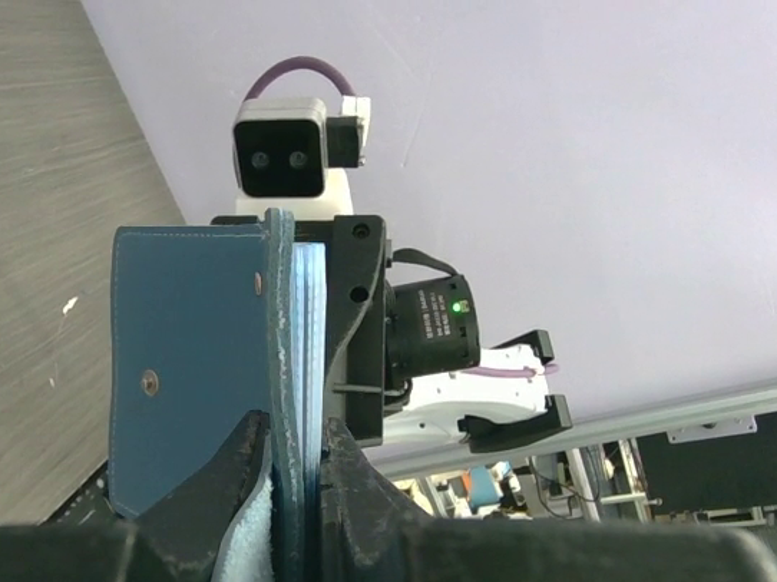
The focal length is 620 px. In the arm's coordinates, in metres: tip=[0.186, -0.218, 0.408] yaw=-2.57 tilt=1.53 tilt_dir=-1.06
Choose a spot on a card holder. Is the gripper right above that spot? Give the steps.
Card holder: pixel (187, 360)
Where the gripper would land: left of the image
Error right in the image ~ -0.009 m (as if seen from straight overhead; perspective puts the point's pixel right of the landing spot)
Error up in the image ~ 0.023 m
Image right, in the arm's axes = (cos(yaw), sin(yaw)) = (cos(-2.57), sin(-2.57)) = (-0.841, -0.541)
Image up, in the arm's axes = (-sin(yaw), cos(yaw)) = (0.541, -0.841)
Move = error right * image right + error up * image up = -0.009 * (-0.841, -0.541) + 0.023 * (0.541, -0.841) = (0.020, -0.014) m
New position = tip + move = (0.186, -0.218) + (0.020, -0.014) = (0.206, -0.232) m
Length of the move = sqrt(0.020**2 + (-0.014)**2) = 0.024 m
Lined up (within 0.02 m)? 0.024 >= 0.02, so no
